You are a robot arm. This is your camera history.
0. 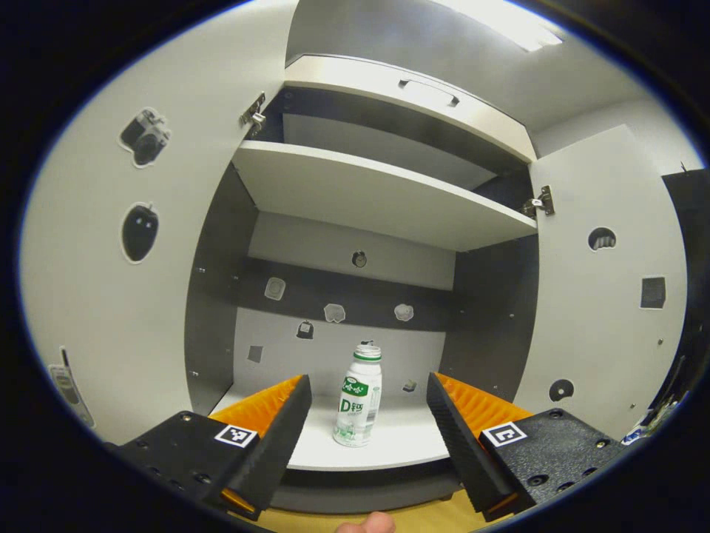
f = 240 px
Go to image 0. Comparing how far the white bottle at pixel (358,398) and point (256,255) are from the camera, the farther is point (256,255).
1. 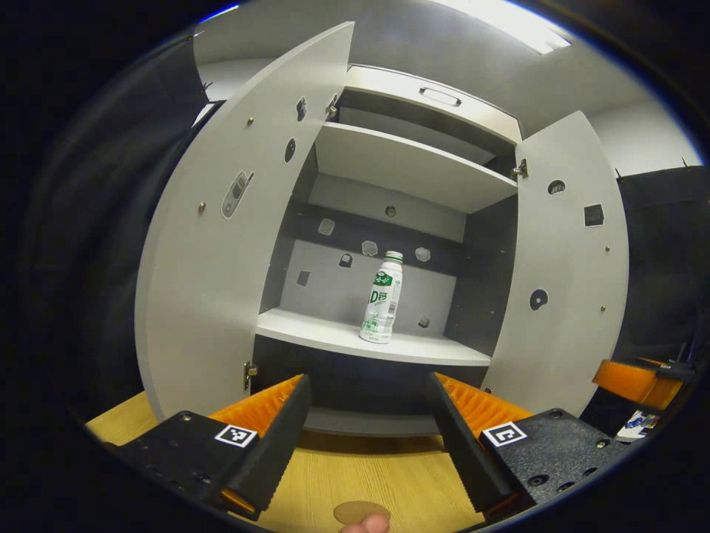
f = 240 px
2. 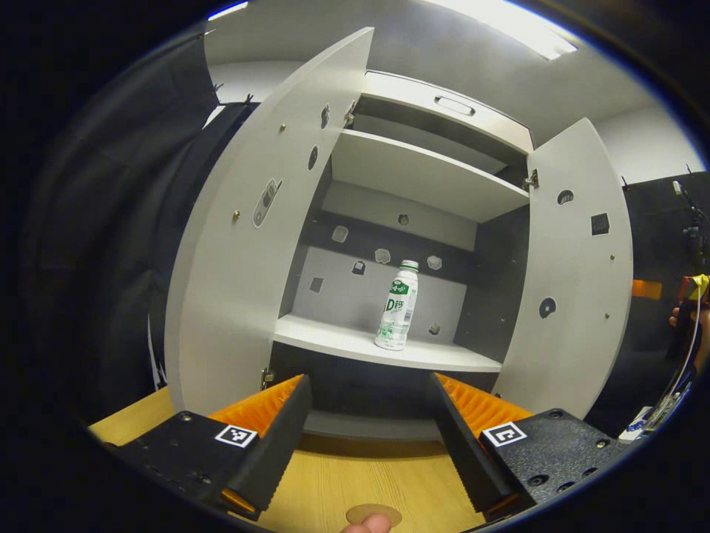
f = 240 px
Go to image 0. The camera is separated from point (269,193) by 36.8 cm.
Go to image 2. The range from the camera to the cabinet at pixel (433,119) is 45.5 cm.
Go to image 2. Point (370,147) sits 45.2 cm from the camera.
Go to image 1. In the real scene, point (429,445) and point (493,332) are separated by 36.4 cm, point to point.
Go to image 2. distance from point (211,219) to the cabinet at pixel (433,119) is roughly 57.3 cm
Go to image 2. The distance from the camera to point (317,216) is 62.1 cm.
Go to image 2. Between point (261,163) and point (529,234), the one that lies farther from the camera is point (529,234).
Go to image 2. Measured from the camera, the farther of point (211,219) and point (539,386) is point (539,386).
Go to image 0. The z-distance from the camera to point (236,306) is 43.3 cm.
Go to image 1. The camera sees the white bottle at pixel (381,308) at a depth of 44.0 cm.
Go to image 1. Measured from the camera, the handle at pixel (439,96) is 40.4 cm away.
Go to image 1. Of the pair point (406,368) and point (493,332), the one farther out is point (406,368).
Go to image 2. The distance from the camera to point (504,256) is 51.3 cm.
